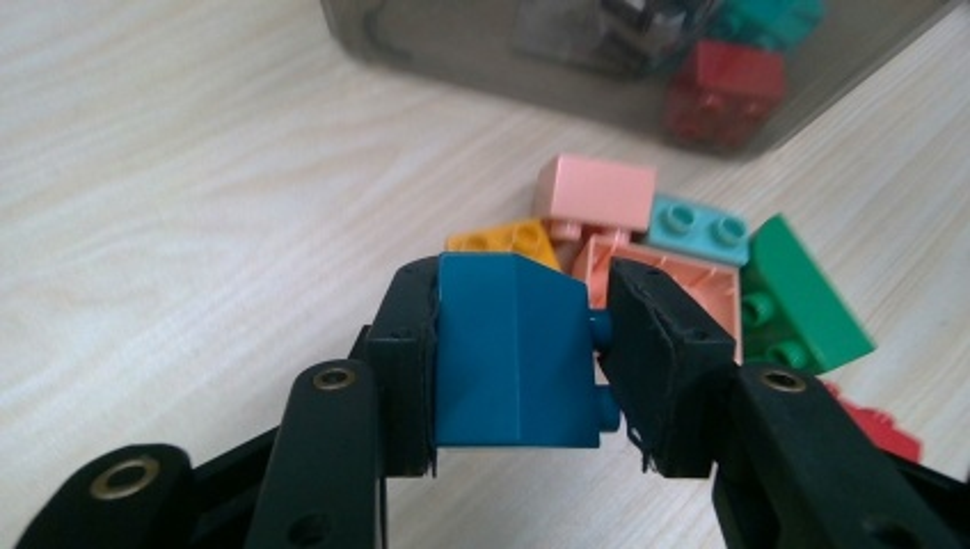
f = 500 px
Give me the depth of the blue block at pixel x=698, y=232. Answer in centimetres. 15.4
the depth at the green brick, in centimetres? 14.1
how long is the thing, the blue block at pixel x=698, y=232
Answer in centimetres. 2.9
